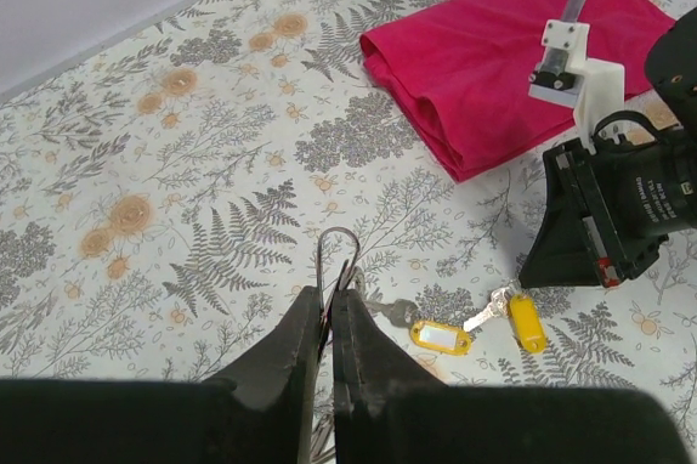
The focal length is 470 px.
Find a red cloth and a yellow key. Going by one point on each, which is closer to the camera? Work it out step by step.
Red cloth: pixel (455, 62), depth: about 48.3 cm
Yellow key: pixel (431, 335), depth: about 38.7 cm
Comparison: 38.7 < 48.3
Closer: yellow key
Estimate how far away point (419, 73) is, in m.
0.484
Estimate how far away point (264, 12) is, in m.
0.570
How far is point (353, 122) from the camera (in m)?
0.488
